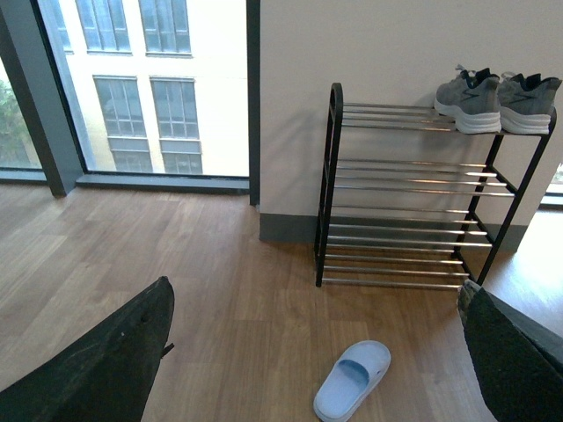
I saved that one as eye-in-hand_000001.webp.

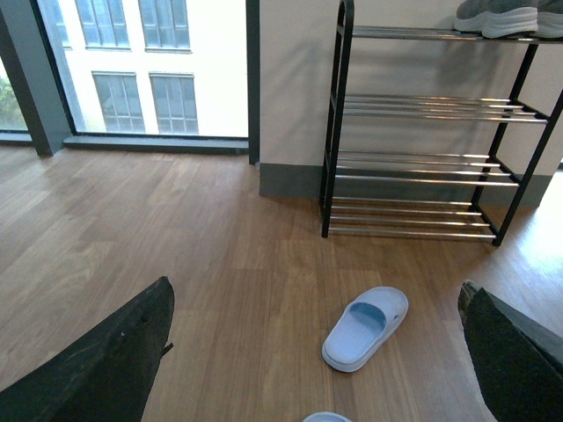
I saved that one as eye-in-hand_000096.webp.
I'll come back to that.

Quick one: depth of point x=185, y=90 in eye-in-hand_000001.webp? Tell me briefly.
Roughly 136cm from the viewpoint.
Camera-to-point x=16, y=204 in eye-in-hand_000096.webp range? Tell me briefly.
Its depth is about 112cm.
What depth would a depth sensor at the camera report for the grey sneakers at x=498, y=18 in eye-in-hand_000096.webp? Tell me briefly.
Roughly 64cm.
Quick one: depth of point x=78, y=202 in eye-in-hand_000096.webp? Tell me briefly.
Estimated at 114cm.
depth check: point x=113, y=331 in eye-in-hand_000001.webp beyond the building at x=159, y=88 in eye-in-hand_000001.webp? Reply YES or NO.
NO
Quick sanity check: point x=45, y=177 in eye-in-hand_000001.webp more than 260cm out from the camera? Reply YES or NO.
NO
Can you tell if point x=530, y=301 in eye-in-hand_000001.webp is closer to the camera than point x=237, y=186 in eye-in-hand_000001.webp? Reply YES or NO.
YES
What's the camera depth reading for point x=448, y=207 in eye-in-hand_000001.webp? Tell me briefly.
Roughly 105cm.
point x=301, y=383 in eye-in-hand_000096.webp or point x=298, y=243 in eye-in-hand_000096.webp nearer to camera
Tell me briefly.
Point x=301, y=383 in eye-in-hand_000096.webp, it seems.
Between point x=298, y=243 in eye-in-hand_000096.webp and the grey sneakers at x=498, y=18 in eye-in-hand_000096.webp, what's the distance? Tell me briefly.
Somewhere around 64cm.
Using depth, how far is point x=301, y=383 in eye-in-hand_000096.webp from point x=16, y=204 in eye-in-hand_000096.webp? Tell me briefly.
Straight line: 107cm.
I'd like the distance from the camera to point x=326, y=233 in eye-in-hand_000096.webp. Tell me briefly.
97cm from the camera.
